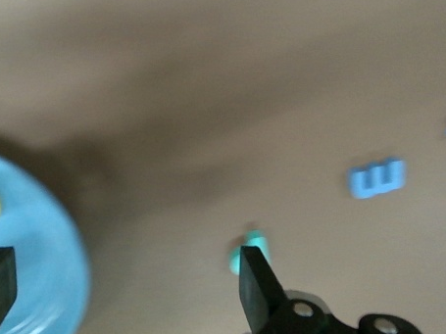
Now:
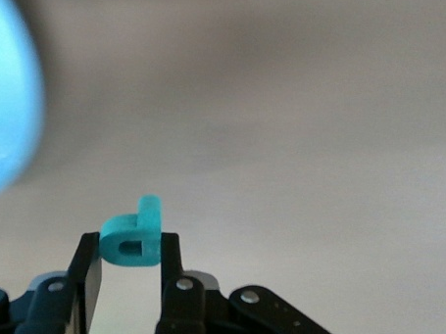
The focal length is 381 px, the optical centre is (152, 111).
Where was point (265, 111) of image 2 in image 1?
[259, 215]
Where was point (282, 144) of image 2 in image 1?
[281, 237]
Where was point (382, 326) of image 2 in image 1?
out of view
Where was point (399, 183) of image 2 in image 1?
[384, 241]
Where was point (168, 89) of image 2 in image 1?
[177, 220]
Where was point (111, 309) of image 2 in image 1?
out of view
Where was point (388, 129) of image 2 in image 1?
[359, 202]
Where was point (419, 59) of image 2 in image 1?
[361, 146]
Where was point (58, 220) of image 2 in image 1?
out of view
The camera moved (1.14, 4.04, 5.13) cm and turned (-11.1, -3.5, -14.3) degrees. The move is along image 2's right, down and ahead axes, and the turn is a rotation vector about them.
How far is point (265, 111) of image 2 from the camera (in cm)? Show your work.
In image 1: (259, 215)
Lens distortion: small
Without the rotation = (259, 215) rotated by (11.1, 3.5, 14.3) degrees = (260, 166)
Shift in y = 166 - 111 = 55 px
Pixels from centre = 166 - 111 = 55 px
Depth = (focal length × move down - pixels from centre × move ahead) / shift = (381 × 4.04 - 55 × 5.13) / 55 = (1539.24 - 282.15) / 55 = 1257.09 / 55 = 22.9 cm
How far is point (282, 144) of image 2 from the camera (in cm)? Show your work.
In image 1: (281, 237)
Lens distortion: small
Without the rotation = (281, 237) rotated by (11.1, 3.5, 14.3) degrees = (275, 191)
Shift in y = 191 - 144 = 47 px
Pixels from centre = 191 - 111 = 80 px
Depth = (focal length × move down - pixels from centre × move ahead) / shift = (381 × 4.04 - 80 × 5.13) / 47 = (1539.24 - 410.4) / 47 = 1128.84 / 47 = 24.0 cm
